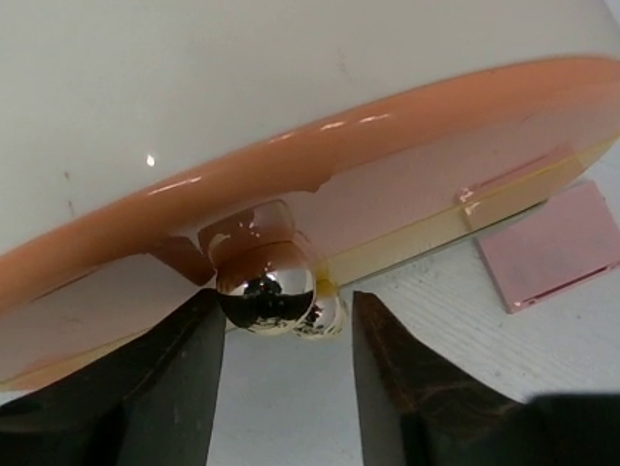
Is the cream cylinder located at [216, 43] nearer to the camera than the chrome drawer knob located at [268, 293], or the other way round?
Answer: cream cylinder
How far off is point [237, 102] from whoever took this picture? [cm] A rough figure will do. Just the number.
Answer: 10
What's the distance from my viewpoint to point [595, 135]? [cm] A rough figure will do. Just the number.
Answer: 15
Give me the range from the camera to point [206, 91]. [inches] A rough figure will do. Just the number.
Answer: 4
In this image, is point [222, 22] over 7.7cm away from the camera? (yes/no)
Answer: yes
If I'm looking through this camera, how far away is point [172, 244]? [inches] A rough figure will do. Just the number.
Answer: 4
